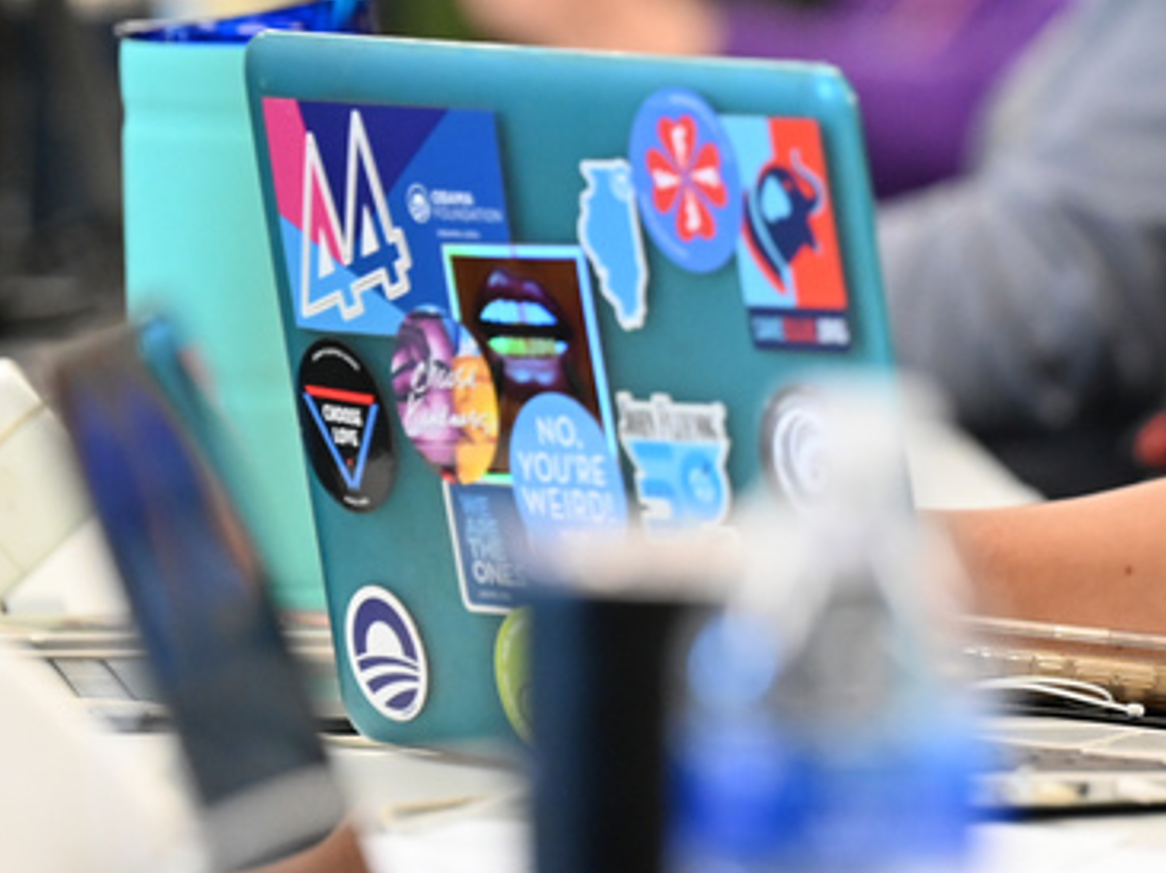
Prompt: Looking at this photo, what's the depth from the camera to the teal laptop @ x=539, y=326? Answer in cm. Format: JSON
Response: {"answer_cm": 138.3}

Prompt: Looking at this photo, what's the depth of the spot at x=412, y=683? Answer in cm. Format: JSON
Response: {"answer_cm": 143.1}

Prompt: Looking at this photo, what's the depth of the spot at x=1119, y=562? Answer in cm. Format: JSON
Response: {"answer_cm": 154.4}

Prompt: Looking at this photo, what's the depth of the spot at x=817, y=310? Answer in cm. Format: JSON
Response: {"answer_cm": 134.2}

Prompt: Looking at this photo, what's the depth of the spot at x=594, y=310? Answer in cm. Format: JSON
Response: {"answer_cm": 137.0}

